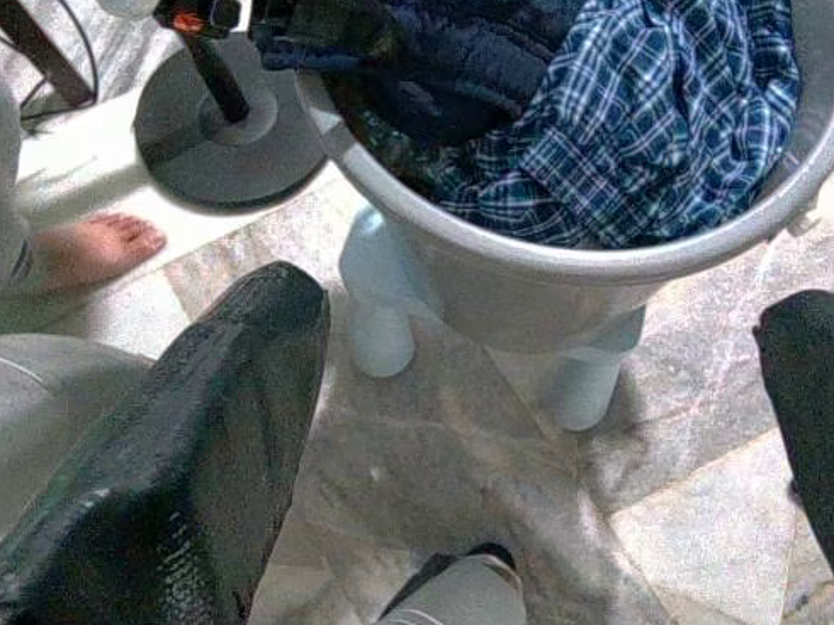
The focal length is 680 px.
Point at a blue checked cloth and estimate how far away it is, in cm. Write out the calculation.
Pixel: (649, 135)
Opposite edges: (570, 33), (774, 161)
Size in the image = sqrt((774 - 570)^2 + (161 - 33)^2) = 241 px
Real size: about 14.8 cm
Distance = focal length * real size / size in the image = 680 * 14.8 / 241 = 41.8 cm
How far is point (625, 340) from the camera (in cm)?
62.8
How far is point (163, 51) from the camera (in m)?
1.056
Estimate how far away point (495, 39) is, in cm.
37.3
